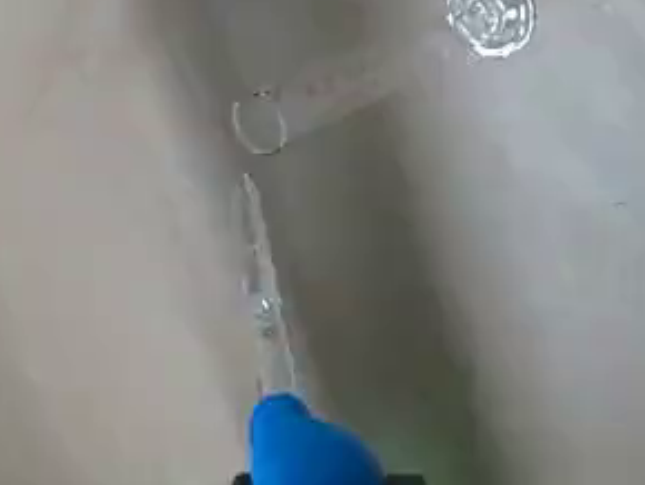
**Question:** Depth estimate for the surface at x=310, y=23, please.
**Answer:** ~64.7 cm

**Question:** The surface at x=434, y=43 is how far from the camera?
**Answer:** ~59.1 cm

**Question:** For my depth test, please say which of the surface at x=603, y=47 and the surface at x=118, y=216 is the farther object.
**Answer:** The surface at x=118, y=216

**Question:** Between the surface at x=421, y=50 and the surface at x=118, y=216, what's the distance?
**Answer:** ~41.9 cm

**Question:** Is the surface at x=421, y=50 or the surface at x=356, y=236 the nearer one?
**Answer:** The surface at x=421, y=50

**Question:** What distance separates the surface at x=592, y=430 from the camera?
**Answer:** ~64.6 cm

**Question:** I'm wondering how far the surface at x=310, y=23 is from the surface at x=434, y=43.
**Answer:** ~10.7 cm

